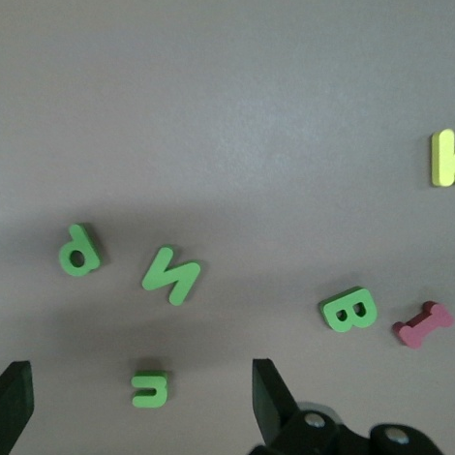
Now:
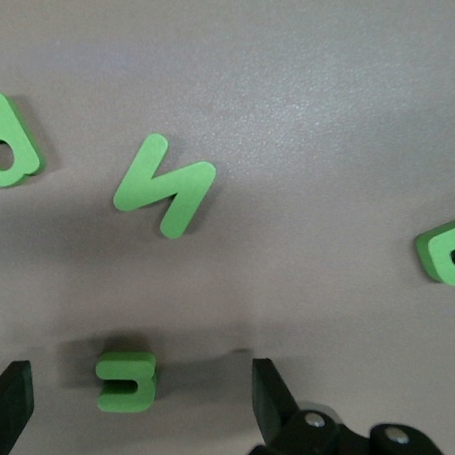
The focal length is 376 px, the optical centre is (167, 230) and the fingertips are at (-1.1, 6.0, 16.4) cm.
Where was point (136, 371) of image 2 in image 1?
[155, 382]
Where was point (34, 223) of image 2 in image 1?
[95, 296]
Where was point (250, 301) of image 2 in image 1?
[223, 340]
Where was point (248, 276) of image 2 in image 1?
[221, 326]
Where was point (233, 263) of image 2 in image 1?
[212, 319]
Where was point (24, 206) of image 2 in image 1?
[90, 287]
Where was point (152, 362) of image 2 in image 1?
[165, 377]
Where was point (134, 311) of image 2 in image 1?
[153, 346]
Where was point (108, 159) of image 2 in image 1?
[139, 260]
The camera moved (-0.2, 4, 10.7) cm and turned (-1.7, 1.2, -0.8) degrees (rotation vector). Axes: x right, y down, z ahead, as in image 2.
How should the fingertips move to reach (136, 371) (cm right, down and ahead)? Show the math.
Same point in image 1: (155, 382)
Lens distortion: small
Without the rotation = (155, 382) rotated by (1.7, -1.2, 0.8) degrees = (145, 369)
Shift in x = 145 − 136 = 9 px, too small to triangulate
Depth by eye ≈ 14.9 cm
Right of the camera = (x − centre x) × depth ÷ focal length = (136 − 167) × 14.9 ÷ 376 = -1.2 cm
Down from the camera = (y − centre y) × depth ÷ focal length = (371 − 230) × 14.9 ÷ 376 = 5.6 cm
From the fingertips = (right, down, depth) − fingertips = (-1.2, 5.6, 14.9) − (-1.1, 6.0, 16.4) = (-0.1, -0.4, -1.5) cm
Between the fingers? yes
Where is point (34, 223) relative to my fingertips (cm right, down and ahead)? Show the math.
Same point in image 1: (95, 296)
Lens distortion: small
Without the rotation = (95, 296) rotated by (1.7, -1.2, 0.8) degrees = (86, 284)
Shift in y = 284 − 223 = 61 px
Pixels from centre = 284 − 230 = 54 px
Depth = (focal length × move down − pixels from centre × move ahead) ÷ shift = (376 × 4 − 54 × 10.7) ÷ 61 = (1504 − 577.8) ÷ 61 = 926.2 ÷ 61 = 15.2 cm
Right of the camera = (x − centre x) × depth ÷ focal length = (34 − 167) × 15.2 ÷ 376 = -5.4 cm
Down from the camera = (y − centre y) × depth ÷ focal length = (223 − 230) × 15.2 ÷ 376 = -0.3 cm
From the fingertips = (right, down, depth) − fingertips = (-5.4, -0.3, 15.2) − (-1.1, 6.0, 16.4) = (-4.3, -6.3, -1.2) cm
Between the fingers? no
